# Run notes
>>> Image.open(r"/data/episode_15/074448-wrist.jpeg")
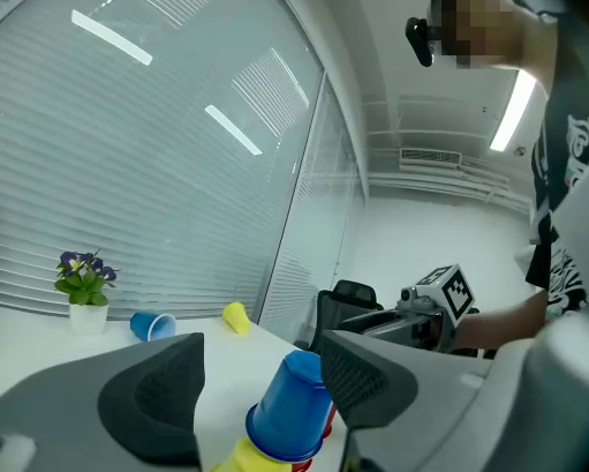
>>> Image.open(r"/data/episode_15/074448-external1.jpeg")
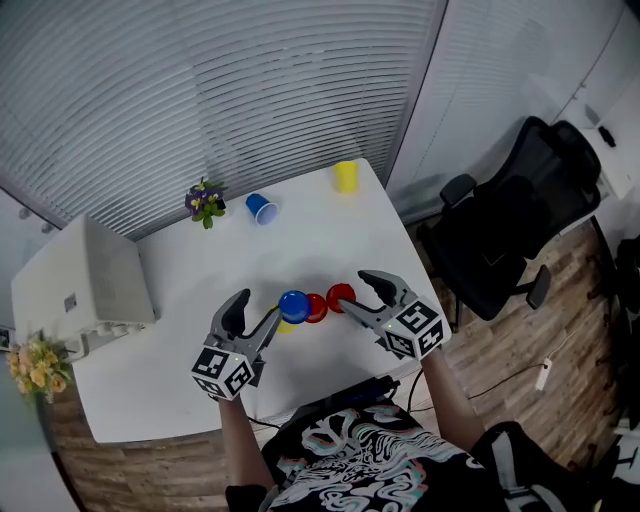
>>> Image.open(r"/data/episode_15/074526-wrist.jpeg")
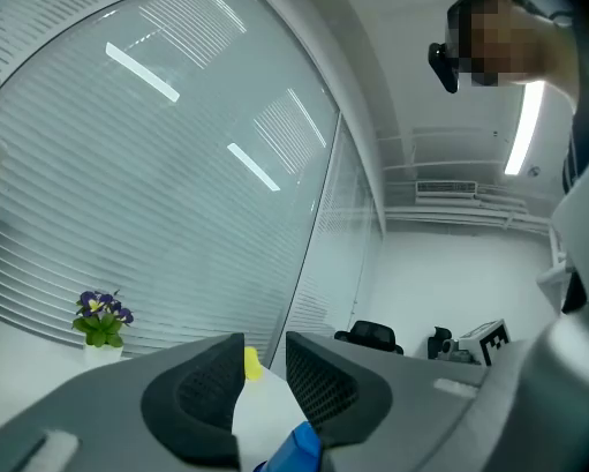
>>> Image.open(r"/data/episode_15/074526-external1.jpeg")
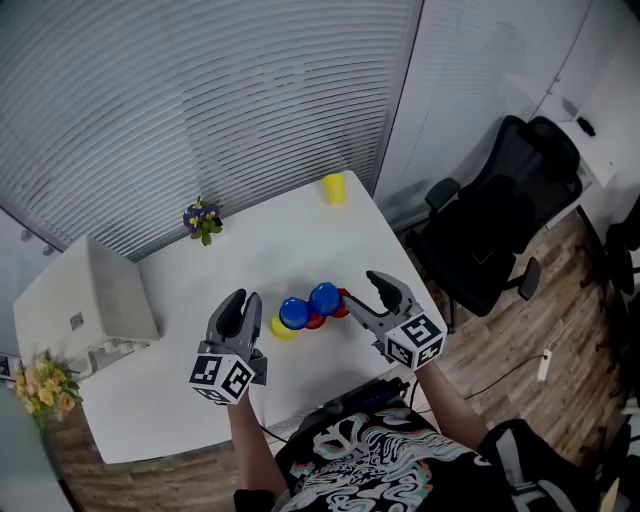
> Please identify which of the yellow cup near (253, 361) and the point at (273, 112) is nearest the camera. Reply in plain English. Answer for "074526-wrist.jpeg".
The nearer one is the yellow cup near (253, 361).
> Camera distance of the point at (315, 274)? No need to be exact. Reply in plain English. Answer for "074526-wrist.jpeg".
Looks like 0.9 metres.
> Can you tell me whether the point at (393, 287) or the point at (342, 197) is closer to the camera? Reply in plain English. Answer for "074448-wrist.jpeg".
Looks like the point at (342, 197).
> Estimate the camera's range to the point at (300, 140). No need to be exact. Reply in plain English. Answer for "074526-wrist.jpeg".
Approximately 0.7 metres.
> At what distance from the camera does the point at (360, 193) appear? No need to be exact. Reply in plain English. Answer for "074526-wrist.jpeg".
I'd estimate 1.6 metres.
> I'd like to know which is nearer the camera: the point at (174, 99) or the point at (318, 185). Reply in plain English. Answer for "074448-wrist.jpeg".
Pretty sure it's the point at (174, 99).
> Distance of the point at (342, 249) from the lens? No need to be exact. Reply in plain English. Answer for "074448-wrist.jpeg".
Close to 1.8 metres.
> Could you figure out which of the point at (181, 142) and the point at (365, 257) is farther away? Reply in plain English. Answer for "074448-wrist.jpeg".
It's the point at (365, 257).
